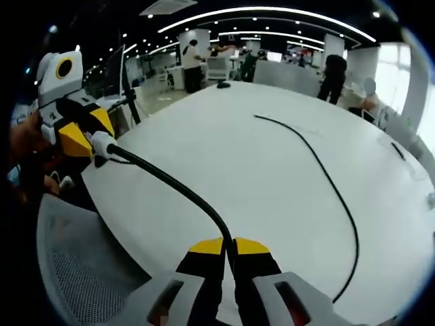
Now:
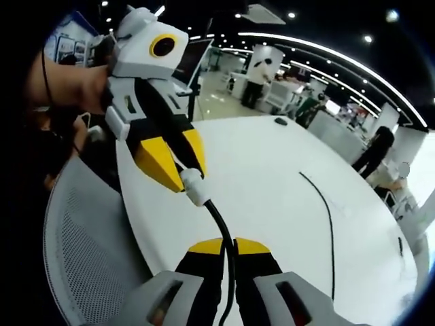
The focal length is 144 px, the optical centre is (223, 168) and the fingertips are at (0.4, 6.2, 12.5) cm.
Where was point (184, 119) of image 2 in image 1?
[93, 106]
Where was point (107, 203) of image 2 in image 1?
[86, 223]
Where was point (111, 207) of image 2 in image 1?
[91, 226]
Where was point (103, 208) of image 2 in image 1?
[84, 228]
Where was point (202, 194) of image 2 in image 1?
[106, 142]
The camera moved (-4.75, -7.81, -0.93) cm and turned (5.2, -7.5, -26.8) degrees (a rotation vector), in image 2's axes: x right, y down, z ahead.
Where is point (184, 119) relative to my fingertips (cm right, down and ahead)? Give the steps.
Same point in image 1: (93, 106)
Lens distortion: too large to triangulate
Estimated depth ≈ 13.5 cm
Right of the camera ≈ -4.0 cm
Down from the camera ≈ -4.9 cm
Offset = (right, down, depth) − fingertips = (-4.0, -4.9, 13.5) − (0.4, 6.2, 12.5) = (-4.4, -11.1, 1.0) cm
If I closed now, would that point be between the fingertips? no
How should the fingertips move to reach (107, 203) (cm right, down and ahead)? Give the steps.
Same point in image 1: (86, 223)
Lens distortion: too large to triangulate
Estimated depth ≈ 22.3 cm
Right of the camera ≈ -24.7 cm
Down from the camera ≈ 7.4 cm
Offset = (right, down, depth) − fingertips = (-24.7, 7.4, 22.3) − (0.4, 6.2, 12.5) = (-25.1, 1.2, 9.8) cm
If I closed now, would that point be between the fingertips? no
